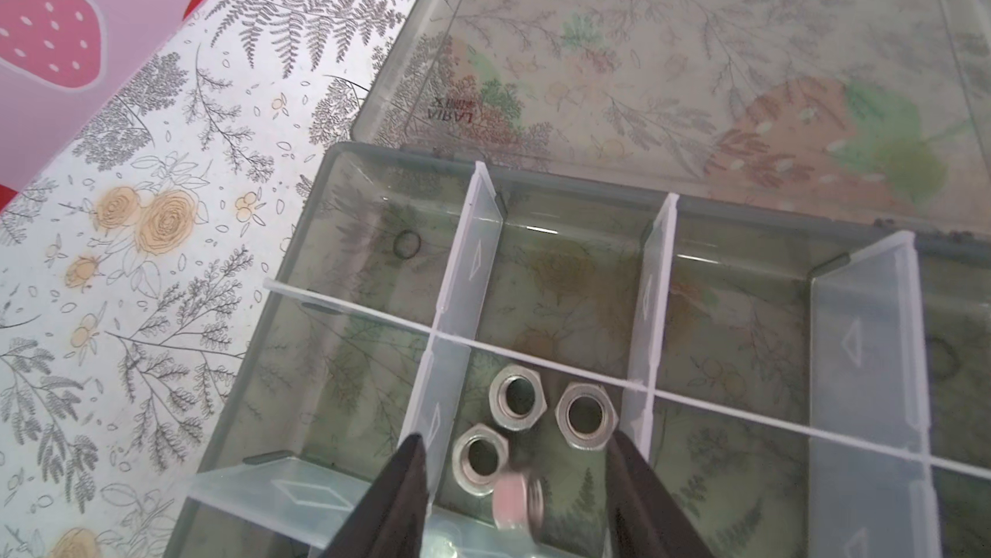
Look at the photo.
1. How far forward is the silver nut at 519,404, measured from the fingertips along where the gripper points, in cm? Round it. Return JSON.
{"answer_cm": 6}
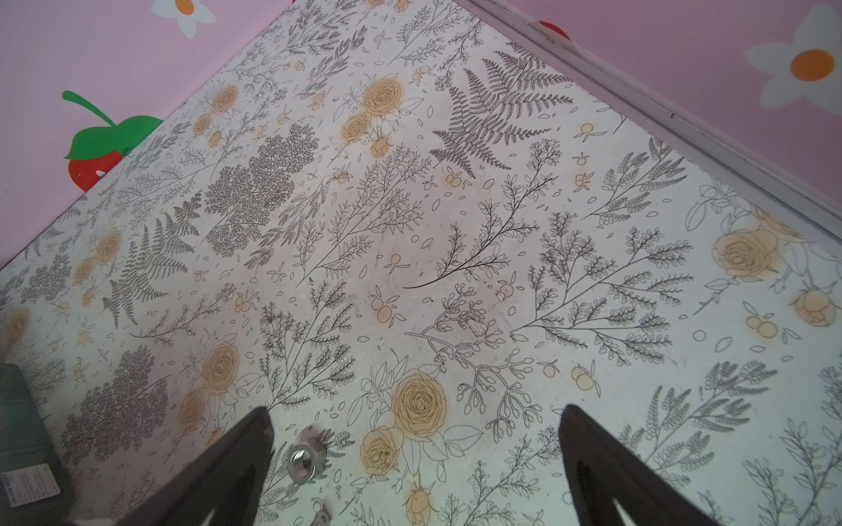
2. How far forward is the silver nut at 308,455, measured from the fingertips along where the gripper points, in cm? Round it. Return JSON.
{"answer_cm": 7}
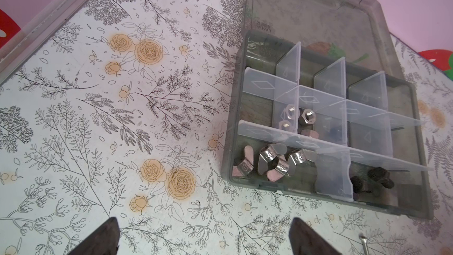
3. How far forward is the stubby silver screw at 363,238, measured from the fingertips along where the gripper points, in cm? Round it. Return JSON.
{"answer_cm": 10}
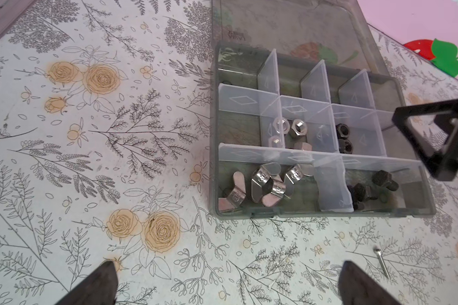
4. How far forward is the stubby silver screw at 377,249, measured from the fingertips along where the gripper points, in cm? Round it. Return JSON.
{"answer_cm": 15}
